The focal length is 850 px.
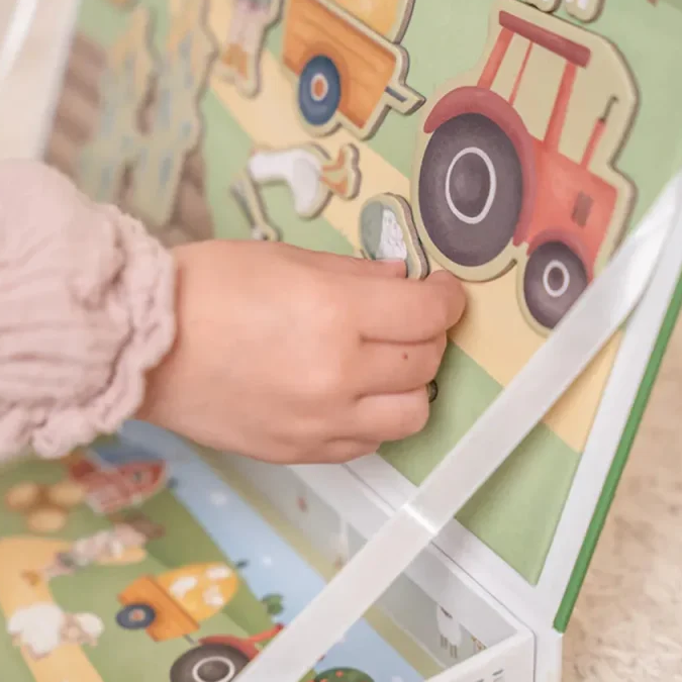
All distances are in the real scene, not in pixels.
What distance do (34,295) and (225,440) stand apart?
0.10 metres

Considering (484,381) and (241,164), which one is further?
(241,164)

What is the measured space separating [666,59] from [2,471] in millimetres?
385

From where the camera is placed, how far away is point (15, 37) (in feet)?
2.12

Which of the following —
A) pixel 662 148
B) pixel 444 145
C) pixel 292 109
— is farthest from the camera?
pixel 292 109

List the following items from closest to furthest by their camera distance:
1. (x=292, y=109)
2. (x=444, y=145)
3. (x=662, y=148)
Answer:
(x=662, y=148) < (x=444, y=145) < (x=292, y=109)

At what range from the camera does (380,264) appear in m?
0.35

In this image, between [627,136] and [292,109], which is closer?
[627,136]

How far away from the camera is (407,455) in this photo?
1.20 ft

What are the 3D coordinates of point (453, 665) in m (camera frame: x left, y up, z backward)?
(-0.05, -0.14, -0.36)

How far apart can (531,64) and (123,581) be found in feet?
0.97

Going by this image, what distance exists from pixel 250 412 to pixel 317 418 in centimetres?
3

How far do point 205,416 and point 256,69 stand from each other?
181 mm

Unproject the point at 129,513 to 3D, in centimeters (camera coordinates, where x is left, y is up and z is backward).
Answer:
(11, -9, -45)

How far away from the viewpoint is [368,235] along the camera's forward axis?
0.37 meters

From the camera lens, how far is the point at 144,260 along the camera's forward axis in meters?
0.30

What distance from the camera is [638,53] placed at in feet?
0.85

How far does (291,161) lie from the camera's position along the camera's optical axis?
40 cm

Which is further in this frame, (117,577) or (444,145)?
(117,577)

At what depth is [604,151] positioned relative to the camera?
0.27 meters

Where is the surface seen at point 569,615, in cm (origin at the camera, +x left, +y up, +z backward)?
(-8, -10, -31)

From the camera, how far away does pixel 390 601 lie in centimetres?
39

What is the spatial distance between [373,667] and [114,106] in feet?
1.17
